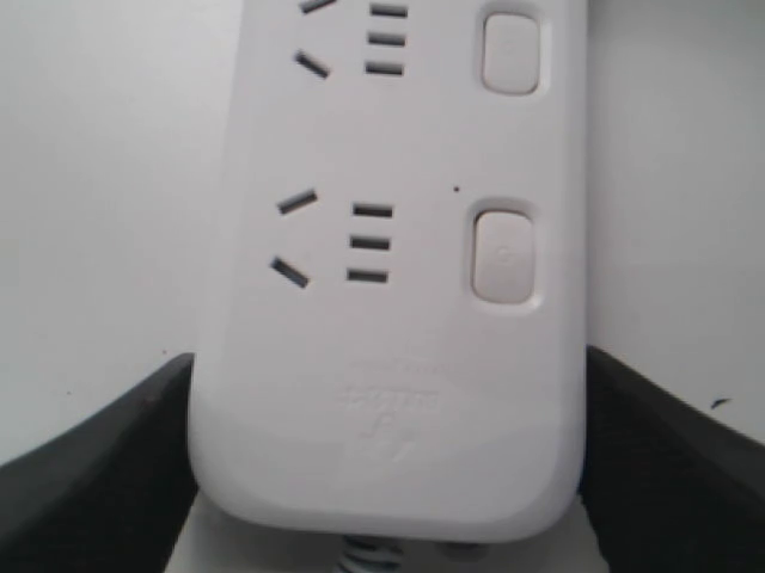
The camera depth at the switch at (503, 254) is 109 mm.
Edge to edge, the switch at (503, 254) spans 12 mm.
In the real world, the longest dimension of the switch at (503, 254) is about 18 mm.
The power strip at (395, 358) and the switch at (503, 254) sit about 28 mm from each other.
